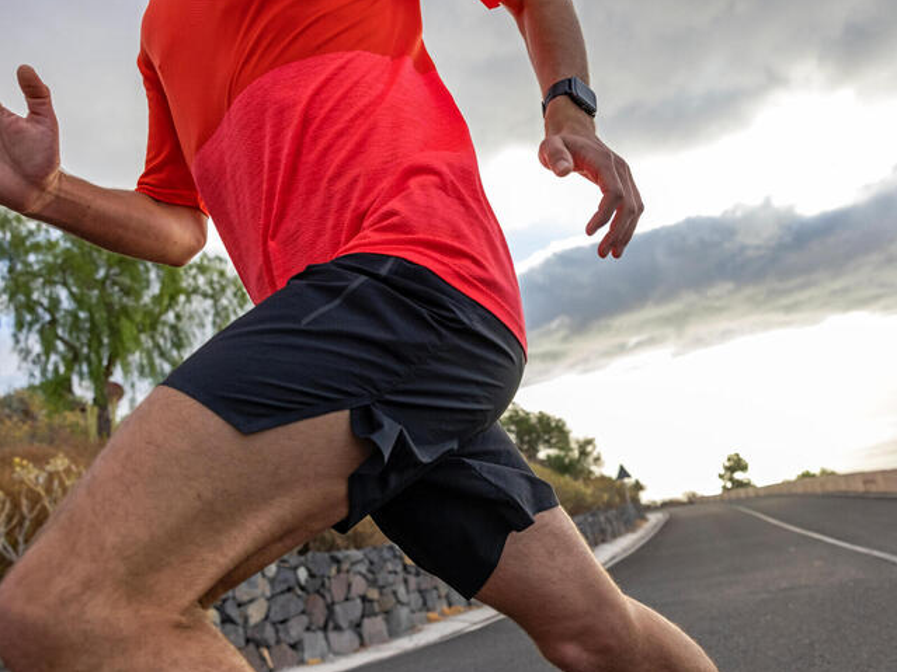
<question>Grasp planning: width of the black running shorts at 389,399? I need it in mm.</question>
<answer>roughly 341 millimeters</answer>
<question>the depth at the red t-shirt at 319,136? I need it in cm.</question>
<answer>roughly 117.1 centimeters</answer>
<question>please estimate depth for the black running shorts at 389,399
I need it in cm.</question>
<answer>roughly 103.9 centimeters</answer>
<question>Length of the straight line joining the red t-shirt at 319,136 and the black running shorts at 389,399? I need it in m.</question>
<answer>roughly 0.325 meters</answer>
